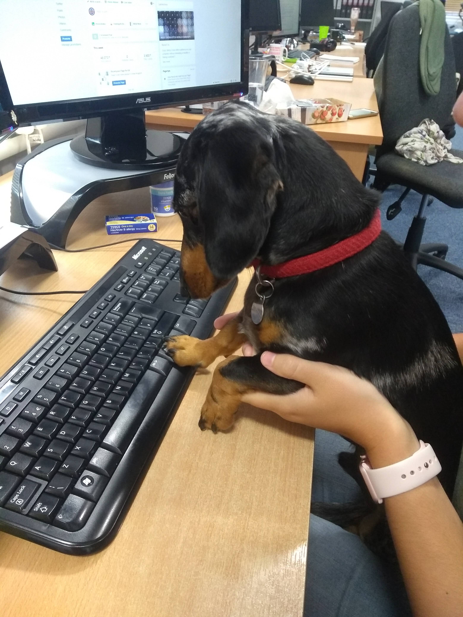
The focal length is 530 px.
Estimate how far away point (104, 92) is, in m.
0.927
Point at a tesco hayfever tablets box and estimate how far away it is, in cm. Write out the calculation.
Location: (131, 224)
Edge pixels: (106, 225), (157, 222)
Apparent size = sqrt((157 - 106)^2 + (225 - 222)^2) = 51 px
Actual size ≈ 9.0 cm
Distance = focal length * actual size / apparent size = 530 * 9.0 / 51 = 93.5 cm
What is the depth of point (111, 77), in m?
0.925
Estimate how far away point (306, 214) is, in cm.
67.2
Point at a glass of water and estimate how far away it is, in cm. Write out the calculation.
Location: (257, 79)
Edge pixels: (254, 106), (259, 57)
Apparent size = sqrt((259 - 254)^2 + (106 - 57)^2) = 49 px
Actual size ≈ 13.7 cm
Distance = focal length * actual size / apparent size = 530 * 13.7 / 49 = 148.2 cm
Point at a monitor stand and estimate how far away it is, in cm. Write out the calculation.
Location: (90, 171)
Edge pixels: (11, 208), (185, 133)
Apparent size = sqrt((185 - 11)^2 + (208 - 133)^2) = 189 px
Actual size ≈ 34.4 cm
Distance = focal length * actual size / apparent size = 530 * 34.4 / 189 = 96.5 cm
